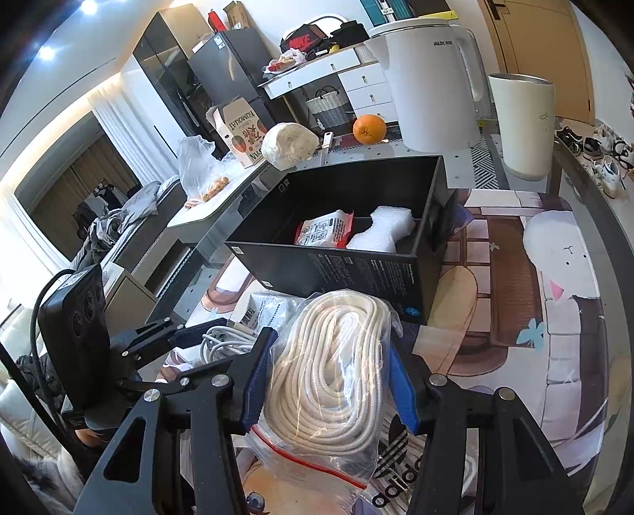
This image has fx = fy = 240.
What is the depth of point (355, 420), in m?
0.08
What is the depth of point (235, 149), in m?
0.97
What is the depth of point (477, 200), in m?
0.22
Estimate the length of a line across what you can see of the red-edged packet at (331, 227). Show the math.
Actual size: about 5.5 cm
Opposite edges: (301, 226), (351, 229)
Apparent size = sqrt((351 - 301)^2 + (229 - 226)^2) = 50 px
